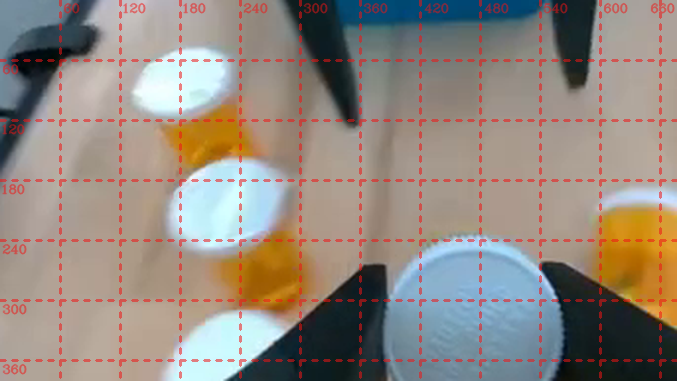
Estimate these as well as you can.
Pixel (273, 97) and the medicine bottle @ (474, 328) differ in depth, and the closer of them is the medicine bottle @ (474, 328).
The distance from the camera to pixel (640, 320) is 7.9 cm.
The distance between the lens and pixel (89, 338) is 31.2 cm.
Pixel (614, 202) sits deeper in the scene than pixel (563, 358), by 16.4 cm.
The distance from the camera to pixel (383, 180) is 33.2 cm.
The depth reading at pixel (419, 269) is 9.2 cm.
